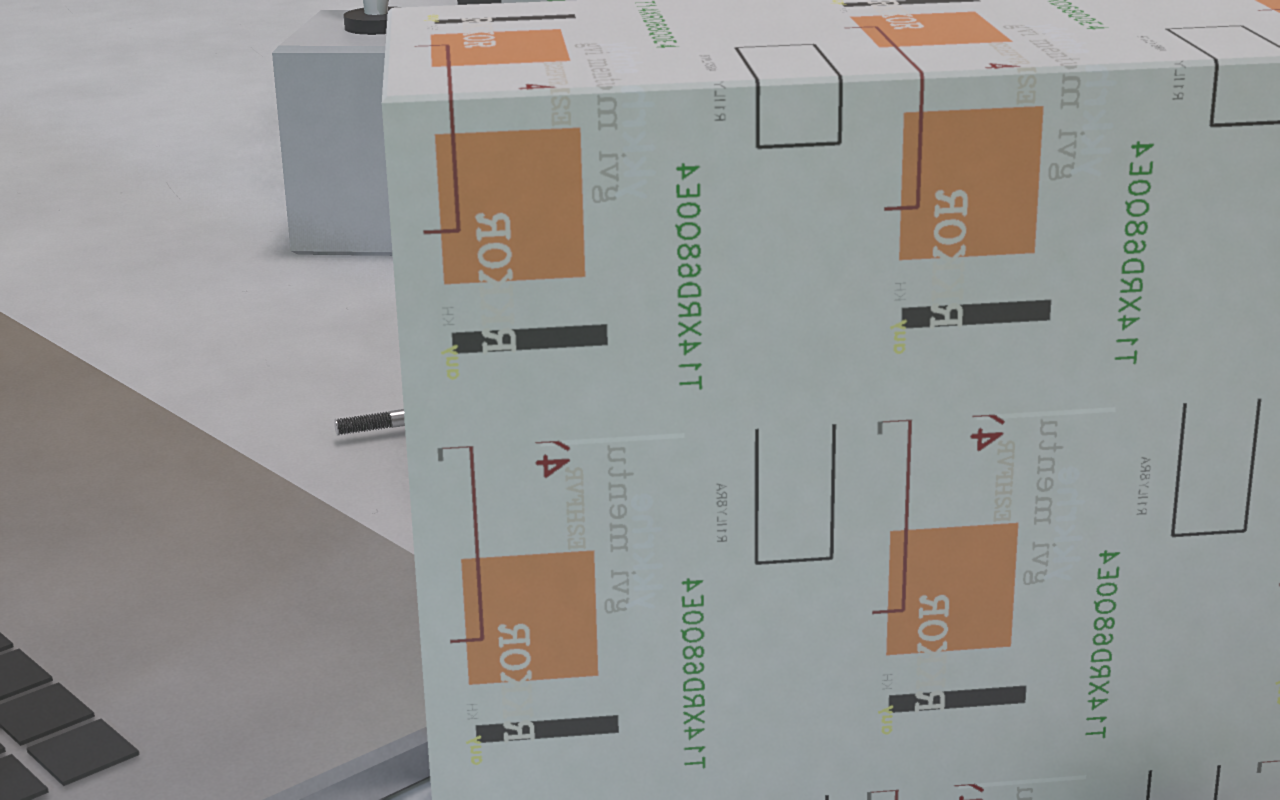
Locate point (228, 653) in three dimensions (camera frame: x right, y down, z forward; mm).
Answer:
(-88, 54, 423)

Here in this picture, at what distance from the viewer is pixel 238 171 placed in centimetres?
80.7

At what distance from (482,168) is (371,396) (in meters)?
0.306

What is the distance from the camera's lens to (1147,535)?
32.0cm

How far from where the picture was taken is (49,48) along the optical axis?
1.024 m

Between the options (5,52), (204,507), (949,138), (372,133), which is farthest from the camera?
(5,52)

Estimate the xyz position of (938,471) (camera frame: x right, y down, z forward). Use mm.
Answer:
(47, 11, 311)

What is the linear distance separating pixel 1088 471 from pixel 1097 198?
4.5cm

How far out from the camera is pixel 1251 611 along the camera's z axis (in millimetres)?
328

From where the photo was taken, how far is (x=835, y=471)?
12.19 inches

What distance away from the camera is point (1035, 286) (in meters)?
0.301

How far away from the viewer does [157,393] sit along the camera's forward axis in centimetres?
59.0

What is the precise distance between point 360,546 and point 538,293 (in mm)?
189

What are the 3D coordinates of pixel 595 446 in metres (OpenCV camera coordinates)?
(-0.007, 0.007, 0.304)

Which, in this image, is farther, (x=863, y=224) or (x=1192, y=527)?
(x=1192, y=527)

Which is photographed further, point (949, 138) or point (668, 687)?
point (668, 687)

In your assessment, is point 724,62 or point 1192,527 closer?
point 724,62

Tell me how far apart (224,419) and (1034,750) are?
0.306 m

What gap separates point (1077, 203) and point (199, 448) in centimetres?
29.3

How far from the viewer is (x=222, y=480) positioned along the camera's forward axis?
0.504m

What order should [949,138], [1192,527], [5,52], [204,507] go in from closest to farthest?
[949,138] → [1192,527] → [204,507] → [5,52]

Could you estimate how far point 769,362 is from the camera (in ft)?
0.989

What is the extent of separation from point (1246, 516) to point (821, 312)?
8.1cm
